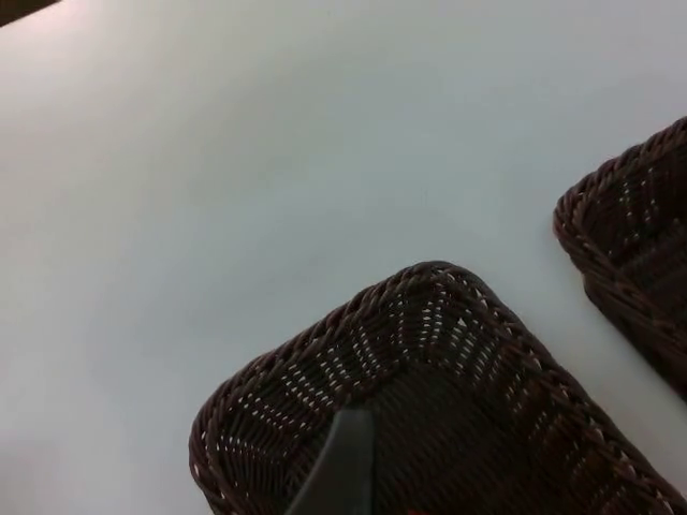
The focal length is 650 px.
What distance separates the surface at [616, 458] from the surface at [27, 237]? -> I'd say 421 millimetres.
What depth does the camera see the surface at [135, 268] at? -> Maybe 472 millimetres.
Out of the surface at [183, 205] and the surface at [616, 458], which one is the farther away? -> The surface at [183, 205] is deeper.
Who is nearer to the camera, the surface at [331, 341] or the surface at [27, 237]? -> The surface at [331, 341], I think.
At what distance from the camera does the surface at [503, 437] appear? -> It's 390 millimetres away.
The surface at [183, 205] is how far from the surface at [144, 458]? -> My estimate is 190 millimetres.
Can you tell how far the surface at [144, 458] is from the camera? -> Roughly 405 millimetres from the viewpoint.
